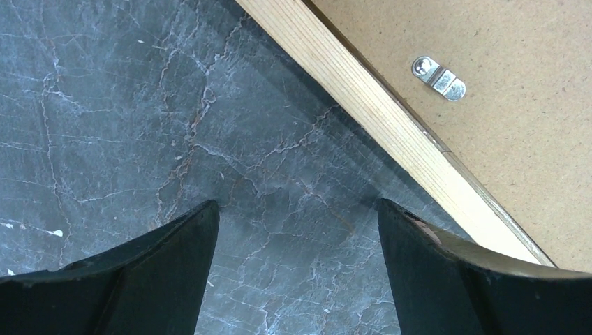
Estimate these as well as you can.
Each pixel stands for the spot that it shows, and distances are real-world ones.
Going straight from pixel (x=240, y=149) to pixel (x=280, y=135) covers 20 mm.
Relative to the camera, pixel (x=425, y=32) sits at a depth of 105 mm.
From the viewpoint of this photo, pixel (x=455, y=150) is 126 mm away.
